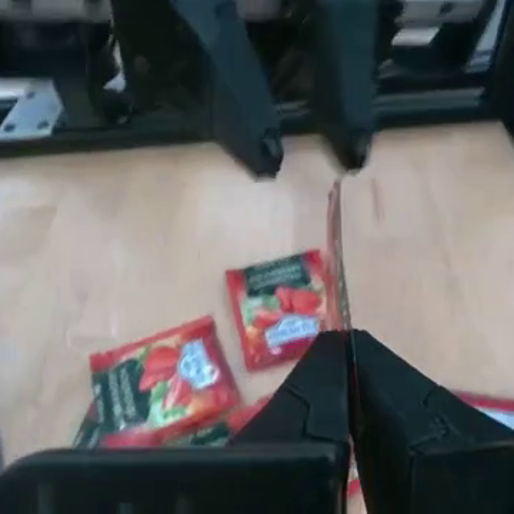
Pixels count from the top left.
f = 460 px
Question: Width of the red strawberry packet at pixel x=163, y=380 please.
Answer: The physical width of the red strawberry packet at pixel x=163, y=380 comes out to 0.075m.

